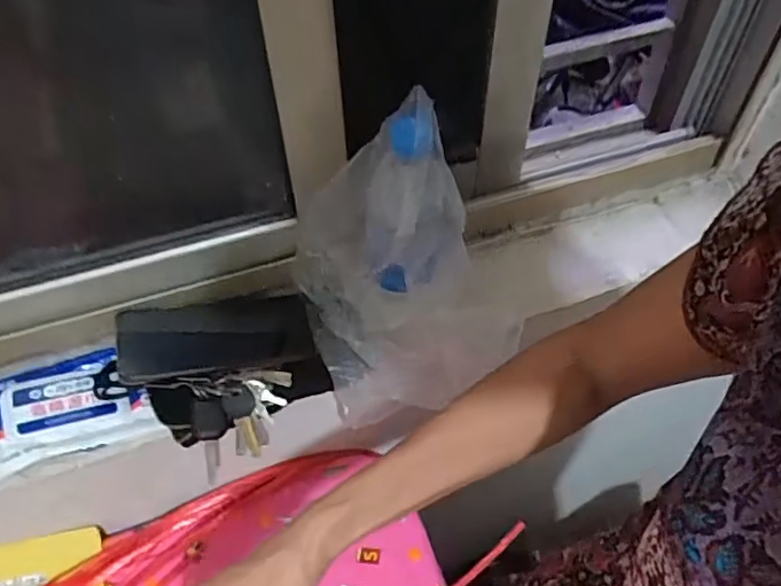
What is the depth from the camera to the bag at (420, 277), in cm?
56.5
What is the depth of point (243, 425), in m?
0.571
